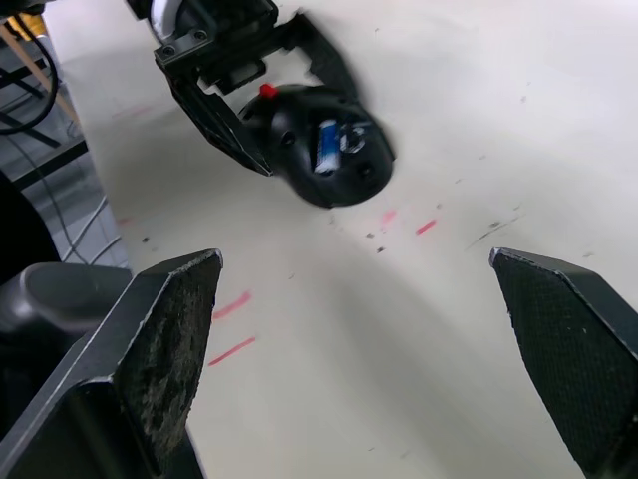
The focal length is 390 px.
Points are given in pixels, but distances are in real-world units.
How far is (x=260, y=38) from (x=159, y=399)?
221mm

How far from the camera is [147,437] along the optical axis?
6.0 centimetres

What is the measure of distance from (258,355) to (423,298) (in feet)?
0.245

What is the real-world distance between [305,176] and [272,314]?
0.073 metres

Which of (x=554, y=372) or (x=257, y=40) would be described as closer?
(x=554, y=372)

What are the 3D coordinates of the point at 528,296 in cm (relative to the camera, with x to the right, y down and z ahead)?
(4.6, 1.3, 8.5)

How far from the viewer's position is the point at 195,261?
0.086m

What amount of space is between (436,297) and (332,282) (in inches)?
1.84

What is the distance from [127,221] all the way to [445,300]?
0.604 ft

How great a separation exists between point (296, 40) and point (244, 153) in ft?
0.300

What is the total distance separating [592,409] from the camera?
0.066m

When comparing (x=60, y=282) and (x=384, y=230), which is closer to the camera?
(x=384, y=230)

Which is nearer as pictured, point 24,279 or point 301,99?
point 301,99

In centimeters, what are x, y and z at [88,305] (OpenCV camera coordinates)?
(-23.2, 7.2, 39.4)

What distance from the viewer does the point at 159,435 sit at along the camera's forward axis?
2.50 inches

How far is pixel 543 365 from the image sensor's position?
0.260 feet

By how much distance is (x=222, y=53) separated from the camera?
0.726 ft

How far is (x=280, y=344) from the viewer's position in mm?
169

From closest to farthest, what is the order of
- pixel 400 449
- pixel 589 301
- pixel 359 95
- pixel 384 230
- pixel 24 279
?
1. pixel 589 301
2. pixel 400 449
3. pixel 384 230
4. pixel 359 95
5. pixel 24 279

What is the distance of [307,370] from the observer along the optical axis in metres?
0.160

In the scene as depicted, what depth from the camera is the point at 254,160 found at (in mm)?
210

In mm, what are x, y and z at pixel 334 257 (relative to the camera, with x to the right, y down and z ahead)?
(8, 11, 191)

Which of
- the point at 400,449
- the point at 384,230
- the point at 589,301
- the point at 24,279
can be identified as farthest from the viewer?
the point at 24,279
